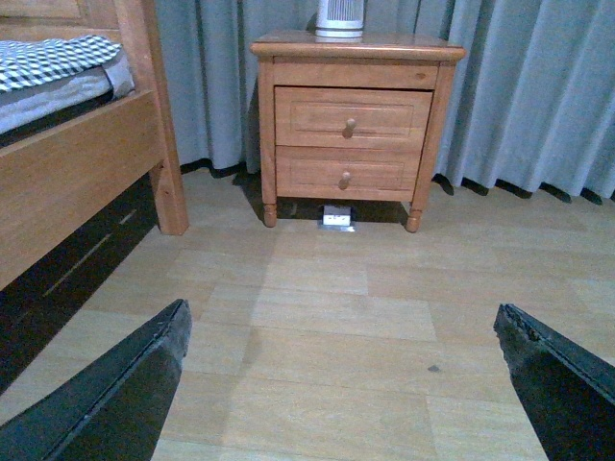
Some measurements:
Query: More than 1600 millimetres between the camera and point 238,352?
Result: Nope.
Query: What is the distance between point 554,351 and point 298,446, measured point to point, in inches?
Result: 23.1 inches.
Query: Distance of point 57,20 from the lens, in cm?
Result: 77.0 centimetres.
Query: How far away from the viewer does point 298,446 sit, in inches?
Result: 23.0 inches.
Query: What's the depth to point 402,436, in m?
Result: 0.596 metres.
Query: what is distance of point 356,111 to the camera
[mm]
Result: 924 millimetres.
